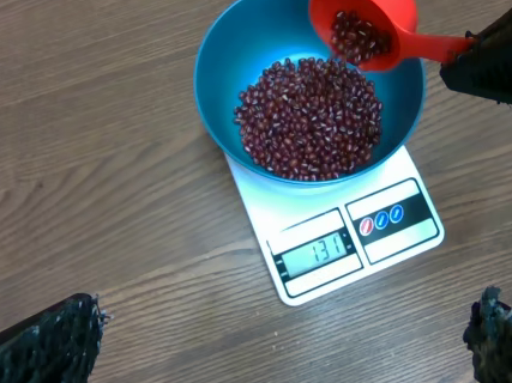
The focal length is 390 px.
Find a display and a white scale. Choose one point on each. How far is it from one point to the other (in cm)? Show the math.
Display: at (321, 250), depth: about 33.0 cm
White scale: at (338, 231), depth: about 33.2 cm
Difference in the image plane: about 2.2 cm
Depth difference = 33.2 - 33.0 = 0.2 cm
Total distance = sqrt(difference in the image plane^2 + depth difference^2) = sqrt(2.2^2 + 0.2^2) = 2.2 cm
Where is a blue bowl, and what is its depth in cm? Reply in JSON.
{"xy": [260, 34], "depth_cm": 33.0}
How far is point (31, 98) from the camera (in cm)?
39.0
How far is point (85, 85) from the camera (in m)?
0.395
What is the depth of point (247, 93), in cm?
34.1
